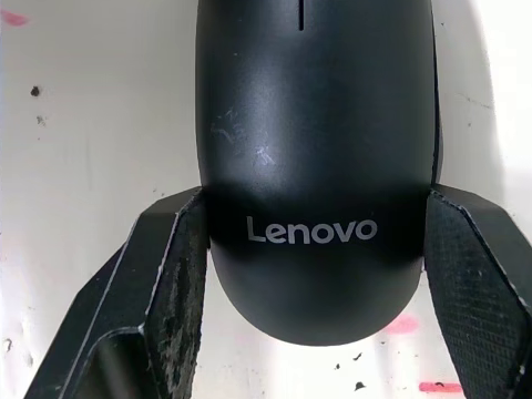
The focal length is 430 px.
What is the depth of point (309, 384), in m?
0.12
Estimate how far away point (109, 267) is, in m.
0.06
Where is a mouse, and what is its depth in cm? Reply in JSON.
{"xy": [318, 131], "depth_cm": 8.4}
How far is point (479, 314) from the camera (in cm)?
6.7
